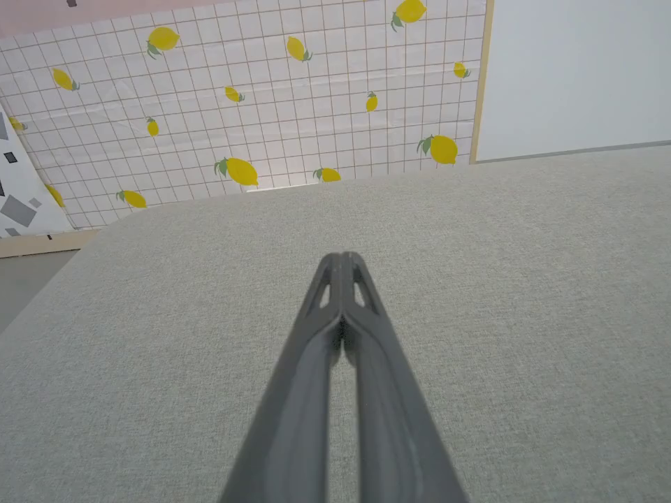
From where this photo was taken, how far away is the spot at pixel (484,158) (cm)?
120.5
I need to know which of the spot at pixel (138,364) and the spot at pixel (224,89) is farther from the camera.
spot at pixel (224,89)
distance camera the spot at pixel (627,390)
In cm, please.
20.5
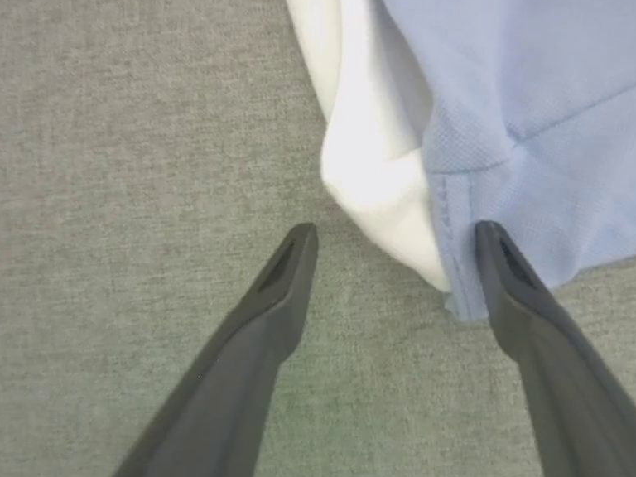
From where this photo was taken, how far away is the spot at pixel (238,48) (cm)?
11.8
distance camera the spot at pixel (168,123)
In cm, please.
12.2
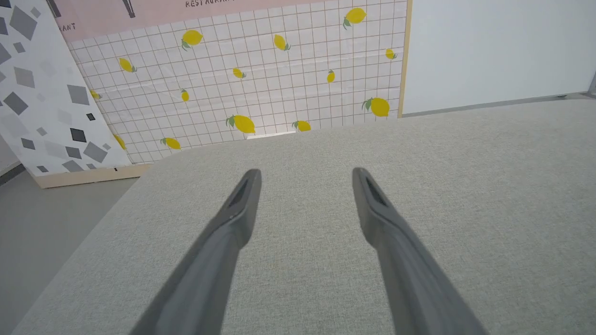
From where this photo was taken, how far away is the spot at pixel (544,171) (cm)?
29.1
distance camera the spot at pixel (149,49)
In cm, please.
81.9
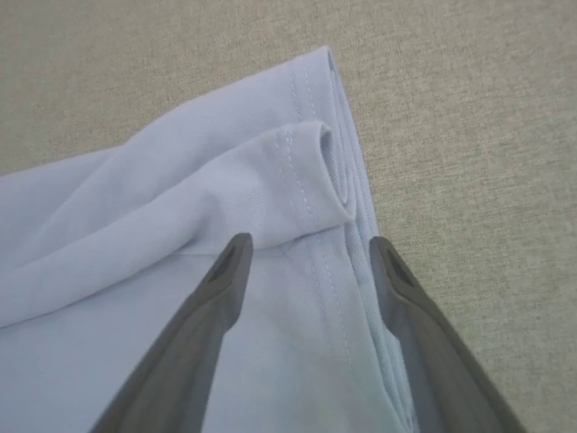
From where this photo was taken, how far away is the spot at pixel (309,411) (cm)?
12.7
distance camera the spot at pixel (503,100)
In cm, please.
12.0
